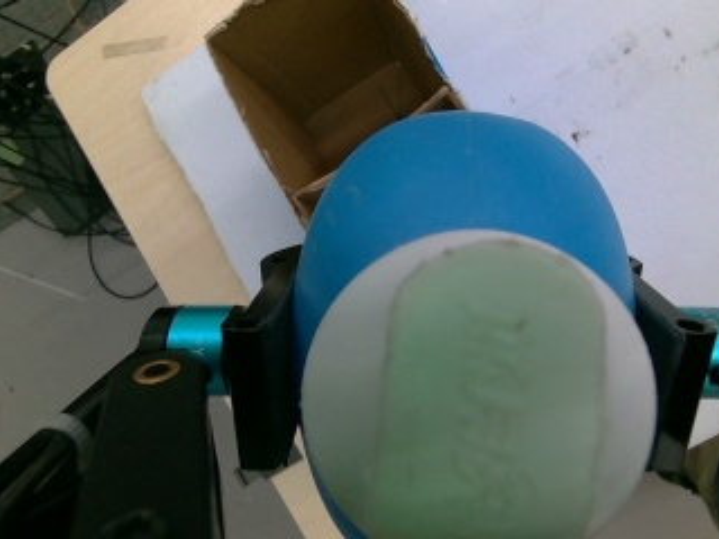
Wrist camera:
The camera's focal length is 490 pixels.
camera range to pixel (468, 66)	39 centimeters
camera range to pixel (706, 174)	35 centimeters
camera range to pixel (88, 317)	128 centimeters
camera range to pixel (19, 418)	134 centimeters
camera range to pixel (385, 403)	6 centimeters
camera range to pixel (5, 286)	133 centimeters
